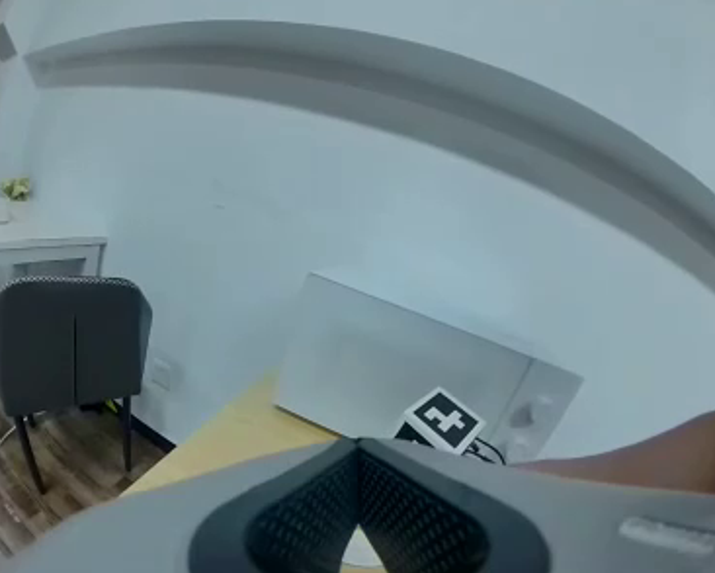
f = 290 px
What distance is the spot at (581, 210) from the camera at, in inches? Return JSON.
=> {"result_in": 24.8}
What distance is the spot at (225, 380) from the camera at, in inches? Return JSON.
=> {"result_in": 34.2}
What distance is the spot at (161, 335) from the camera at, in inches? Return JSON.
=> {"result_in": 35.6}
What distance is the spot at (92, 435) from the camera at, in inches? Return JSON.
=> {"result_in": 33.9}
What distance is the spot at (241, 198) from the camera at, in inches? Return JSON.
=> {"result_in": 30.9}
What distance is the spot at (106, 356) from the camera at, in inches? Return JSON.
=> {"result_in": 22.5}
